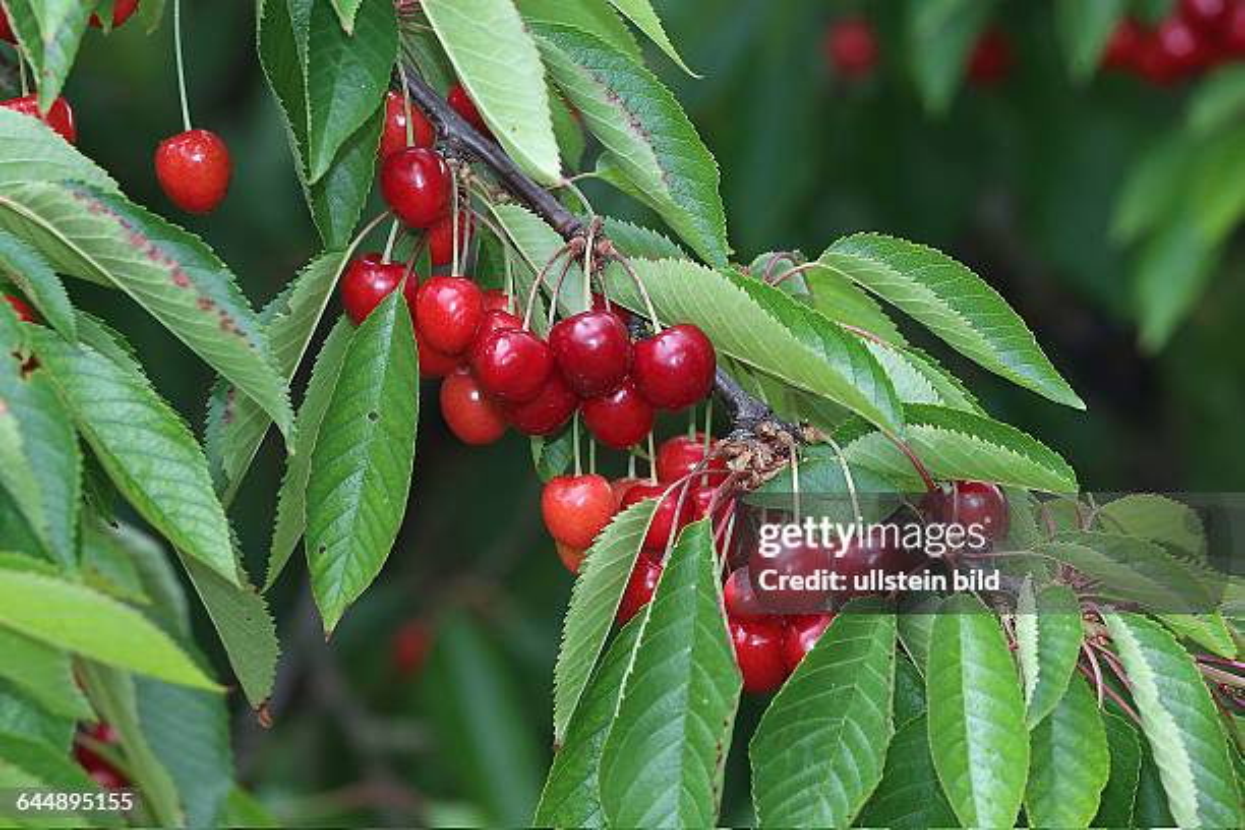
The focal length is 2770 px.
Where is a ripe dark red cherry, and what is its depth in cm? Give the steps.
Pixel: (674, 367)
Edge pixels: (639, 391), (708, 342)
Size in pixels = sqrt((708 - 639)**2 + (391 - 342)**2) = 85 px
Physical size ~ 2.3 cm
Depth = focal length * physical size / size in pixels = 2770 * 2.3 / 85 = 75.0 cm
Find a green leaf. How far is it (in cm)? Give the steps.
Pixel: (365, 458)
Edge pixels: (328, 629), (397, 291)
Size in pixels = sqrt((397 - 328)**2 + (629 - 291)**2) = 345 px
Physical size ~ 9.1 cm
Depth = focal length * physical size / size in pixels = 2770 * 9.1 / 345 = 73.1 cm
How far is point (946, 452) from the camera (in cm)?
70.0
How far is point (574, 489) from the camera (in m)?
0.769
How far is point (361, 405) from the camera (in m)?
0.736
